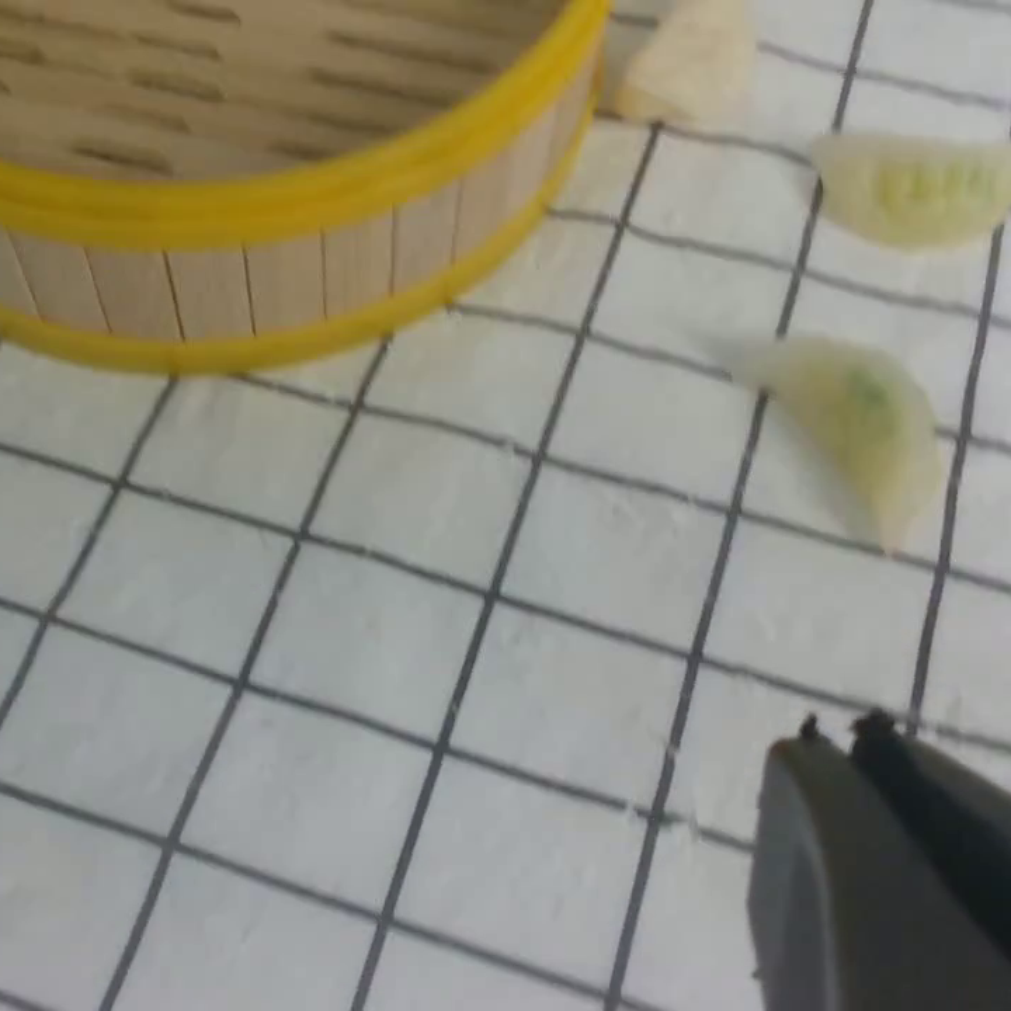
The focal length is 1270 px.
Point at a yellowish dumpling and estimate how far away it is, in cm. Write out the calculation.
Pixel: (919, 191)
Edges: (922, 246), (929, 140)
Size in pixels = √((929 - 922)² + (246 - 140)²) = 106 px
Actual size ≈ 2.7 cm
Distance from the camera = focal length × actual size / size in pixels = 1270 × 2.7 / 106 = 32.3 cm
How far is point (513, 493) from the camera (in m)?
0.312
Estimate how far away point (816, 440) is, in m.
0.316
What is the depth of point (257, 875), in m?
0.271
